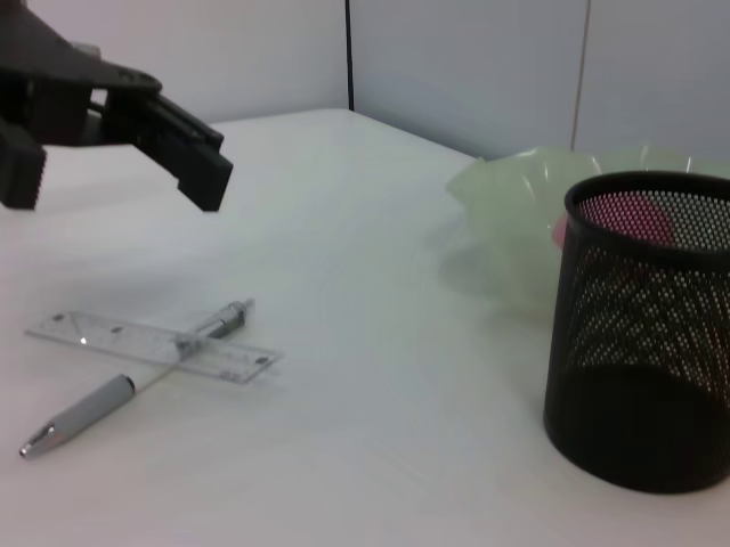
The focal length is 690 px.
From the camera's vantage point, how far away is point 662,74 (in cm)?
49.2

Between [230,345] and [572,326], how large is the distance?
0.17 m

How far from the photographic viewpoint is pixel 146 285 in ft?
1.42

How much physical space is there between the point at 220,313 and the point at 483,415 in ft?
0.51

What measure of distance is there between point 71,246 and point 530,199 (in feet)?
1.05

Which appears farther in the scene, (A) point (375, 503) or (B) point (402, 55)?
(B) point (402, 55)

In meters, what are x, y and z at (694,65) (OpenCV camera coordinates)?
(0.216, -0.141, 0.469)

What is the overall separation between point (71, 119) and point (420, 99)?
518 millimetres

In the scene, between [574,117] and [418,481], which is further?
[574,117]

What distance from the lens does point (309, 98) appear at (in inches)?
34.65

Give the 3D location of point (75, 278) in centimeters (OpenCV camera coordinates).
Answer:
(-18.8, 0.2, 44.1)

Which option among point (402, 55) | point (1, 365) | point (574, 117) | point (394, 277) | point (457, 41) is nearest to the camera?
point (1, 365)

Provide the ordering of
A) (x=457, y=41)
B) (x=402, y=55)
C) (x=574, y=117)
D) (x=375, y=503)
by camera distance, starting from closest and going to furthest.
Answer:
1. (x=375, y=503)
2. (x=574, y=117)
3. (x=457, y=41)
4. (x=402, y=55)

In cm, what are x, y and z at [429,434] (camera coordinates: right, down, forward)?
(2.4, 6.9, 29.7)

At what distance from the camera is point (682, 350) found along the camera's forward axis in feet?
0.78

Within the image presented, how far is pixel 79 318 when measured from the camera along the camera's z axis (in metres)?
0.39

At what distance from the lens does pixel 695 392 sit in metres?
0.24

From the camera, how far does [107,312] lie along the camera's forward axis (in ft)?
1.31

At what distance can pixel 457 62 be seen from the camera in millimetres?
689

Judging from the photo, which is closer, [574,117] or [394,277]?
[394,277]

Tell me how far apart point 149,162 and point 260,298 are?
1.057 feet

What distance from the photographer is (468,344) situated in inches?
14.27

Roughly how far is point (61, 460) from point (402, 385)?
150 millimetres
